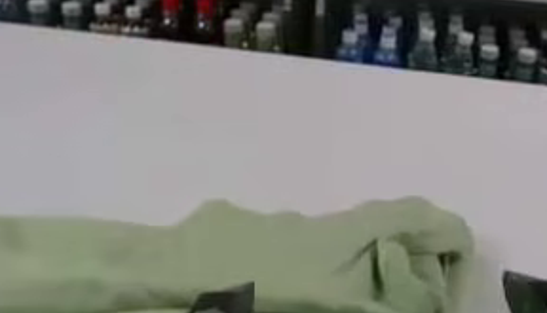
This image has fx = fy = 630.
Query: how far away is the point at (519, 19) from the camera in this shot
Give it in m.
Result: 1.429
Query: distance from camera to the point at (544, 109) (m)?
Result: 0.528
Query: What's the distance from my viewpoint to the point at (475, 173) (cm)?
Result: 43.7
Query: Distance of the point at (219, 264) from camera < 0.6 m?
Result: Yes
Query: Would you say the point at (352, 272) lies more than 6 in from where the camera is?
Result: Yes
